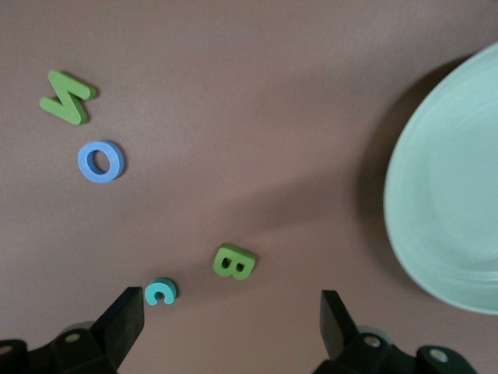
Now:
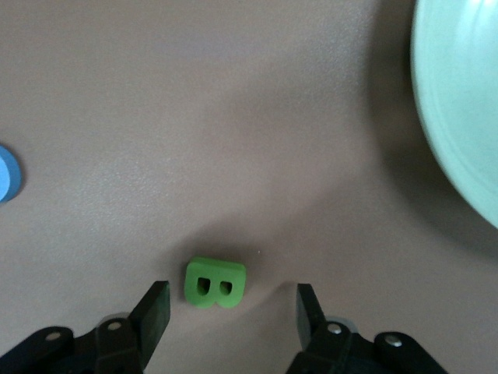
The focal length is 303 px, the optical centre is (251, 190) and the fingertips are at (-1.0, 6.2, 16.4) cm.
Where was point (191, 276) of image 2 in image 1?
[220, 255]
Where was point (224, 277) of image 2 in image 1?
[241, 261]
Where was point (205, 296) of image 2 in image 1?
[225, 269]
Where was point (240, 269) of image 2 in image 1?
[252, 257]
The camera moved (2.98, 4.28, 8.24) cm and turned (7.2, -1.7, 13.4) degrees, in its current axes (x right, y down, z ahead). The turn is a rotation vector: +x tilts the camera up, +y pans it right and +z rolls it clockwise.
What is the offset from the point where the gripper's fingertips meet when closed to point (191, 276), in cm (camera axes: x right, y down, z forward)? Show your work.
Same point in image 1: (220, 255)
Lens distortion: small
With the camera's turn undone = (220, 255) rotated by (-7.2, 1.7, -13.4) degrees = (249, 300)
Parallax in x = 249 - 191 = 58 px
Pixels from centre = 249 - 251 = -2 px
Depth = (focal length × move right - pixels from centre × move ahead) / parallax = (303 × 2.98 - (-2) × 8.24) / 58 = (902.94 - (-16.48)) / 58 = 919.42 / 58 = 15.9 cm
Right of the camera = (x - centre x) × depth / focal length = (191 - 251) × 15.9 / 303 = -3.1 cm
Down from the camera = (y - centre y) × depth / focal length = (276 - 190) × 15.9 / 303 = 4.5 cm
From the fingertips = (right, down, depth) - fingertips = (-3.1, 4.5, 15.9) - (-1.0, 6.2, 16.4) = (-2.1, -1.7, -0.5) cm
Between the fingers? maybe
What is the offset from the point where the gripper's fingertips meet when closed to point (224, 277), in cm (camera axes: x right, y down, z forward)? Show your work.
Same point in image 1: (241, 261)
Lens distortion: small
With the camera's turn undone = (241, 261) rotated by (-7.2, 1.7, -13.4) degrees = (272, 302)
Parallax in x = 272 - 224 = 48 px
Pixels from centre = 272 - 251 = 21 px
Depth = (focal length × move right - pixels from centre × move ahead) / parallax = (303 × 2.98 - 21 × 8.24) / 48 = (902.94 - 173.04) / 48 = 729.9 / 48 = 15.2 cm
Right of the camera = (x - centre x) × depth / focal length = (224 - 251) × 15.2 / 303 = -1.4 cm
Down from the camera = (y - centre y) × depth / focal length = (277 - 190) × 15.2 / 303 = 4.4 cm
From the fingertips = (right, down, depth) - fingertips = (-1.4, 4.4, 15.2) - (-1.0, 6.2, 16.4) = (-0.4, -1.8, -1.2) cm
Between the fingers? no
